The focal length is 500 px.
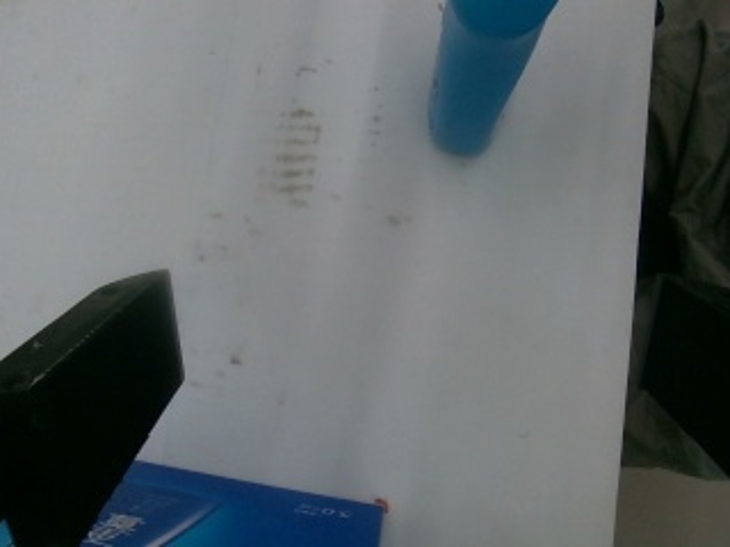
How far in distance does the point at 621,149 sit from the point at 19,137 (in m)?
0.440

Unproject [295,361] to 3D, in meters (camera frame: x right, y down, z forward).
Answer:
(-0.047, 0.060, 0.336)

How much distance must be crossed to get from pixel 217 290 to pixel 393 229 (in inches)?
5.12

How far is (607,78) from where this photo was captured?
0.346 m

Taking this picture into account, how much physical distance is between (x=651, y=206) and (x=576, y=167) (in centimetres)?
17.3

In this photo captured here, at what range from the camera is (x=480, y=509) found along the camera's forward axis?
0.317 meters

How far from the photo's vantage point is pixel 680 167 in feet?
1.472

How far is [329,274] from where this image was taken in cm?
34.2

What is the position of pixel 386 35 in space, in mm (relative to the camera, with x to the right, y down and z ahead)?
(16, -174, 360)

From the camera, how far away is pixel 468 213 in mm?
341

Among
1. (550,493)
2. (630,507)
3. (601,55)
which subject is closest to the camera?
(550,493)

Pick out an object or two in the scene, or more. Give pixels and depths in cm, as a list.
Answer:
- carton (238, 518): 26.7 cm
- bottle (473, 78): 24.4 cm

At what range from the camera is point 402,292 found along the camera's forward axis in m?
0.337

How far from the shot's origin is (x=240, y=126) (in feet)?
1.180

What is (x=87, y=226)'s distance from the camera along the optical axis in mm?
359

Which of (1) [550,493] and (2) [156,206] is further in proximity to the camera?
(2) [156,206]

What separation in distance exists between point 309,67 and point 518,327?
0.237 m

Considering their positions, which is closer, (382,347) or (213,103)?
(382,347)
